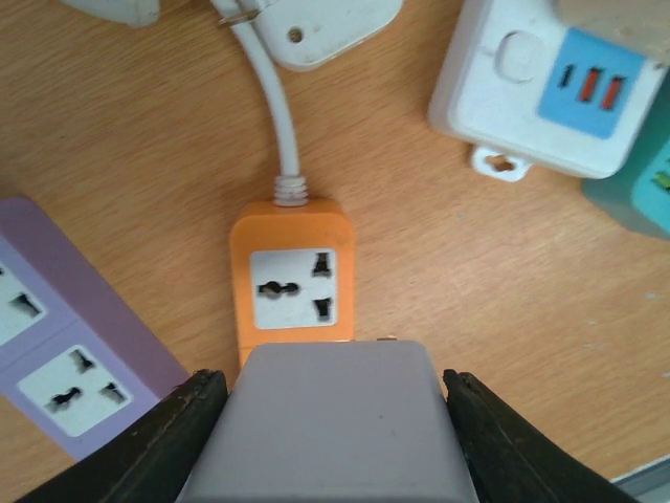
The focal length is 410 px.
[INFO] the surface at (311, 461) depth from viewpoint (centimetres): 6.8
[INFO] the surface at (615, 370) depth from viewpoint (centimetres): 22.9
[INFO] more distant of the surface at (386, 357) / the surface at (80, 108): surface at (80, 108)
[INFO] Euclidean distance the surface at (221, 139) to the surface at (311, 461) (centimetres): 14.2
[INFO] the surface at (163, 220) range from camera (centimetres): 18.3
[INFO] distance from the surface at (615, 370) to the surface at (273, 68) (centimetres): 24.0
